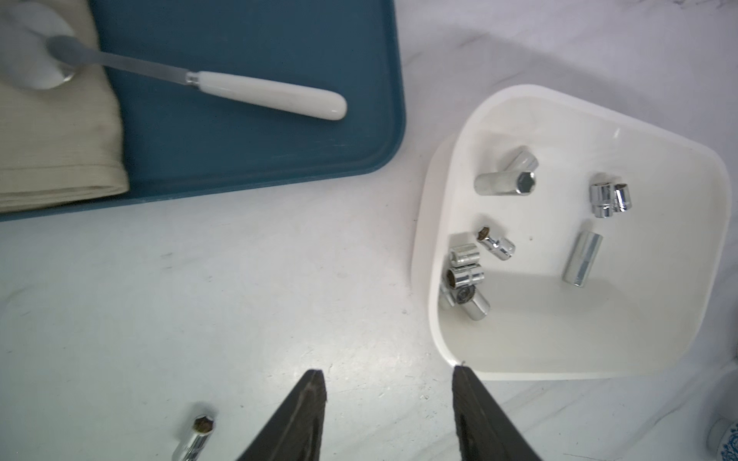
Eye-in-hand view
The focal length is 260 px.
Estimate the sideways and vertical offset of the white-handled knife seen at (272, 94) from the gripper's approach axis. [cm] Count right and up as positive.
-6.2, 8.6
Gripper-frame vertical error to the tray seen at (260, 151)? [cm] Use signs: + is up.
5.5
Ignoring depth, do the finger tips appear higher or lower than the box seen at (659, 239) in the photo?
lower
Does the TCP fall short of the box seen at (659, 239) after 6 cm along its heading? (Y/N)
Y
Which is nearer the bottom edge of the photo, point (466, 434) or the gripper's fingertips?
point (466, 434)
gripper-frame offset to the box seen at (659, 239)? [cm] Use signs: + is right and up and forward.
25.0, -2.3, 14.0
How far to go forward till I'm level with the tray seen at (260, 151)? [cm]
10.8
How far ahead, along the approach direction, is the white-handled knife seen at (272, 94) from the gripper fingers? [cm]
10.7
